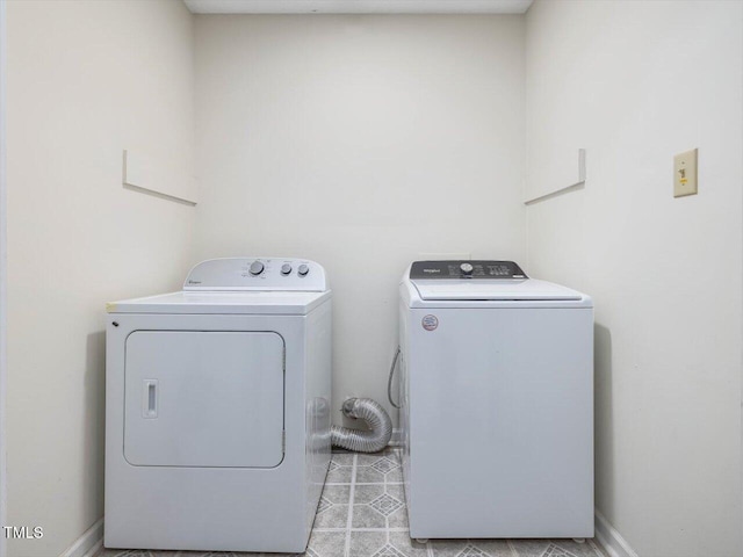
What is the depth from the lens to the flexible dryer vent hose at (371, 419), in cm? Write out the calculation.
Edge pixels: (331, 428), (392, 428)
Physical size across the view ≈ 30.5 cm
Size in the image = 392 - 331 = 61 px
Focal length ≈ 400 px
Depth = focal length · physical size / size in the image = 400 · 30.5 / 61 = 200.0 cm
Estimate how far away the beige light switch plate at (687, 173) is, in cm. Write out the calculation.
Edge pixels: (685, 151), (685, 196)
Physical size across the view ≈ 11.3 cm
Size in the image = 196 - 151 = 45 px
Depth = focal length · physical size / size in the image = 400 · 11.3 / 45 = 100.4 cm
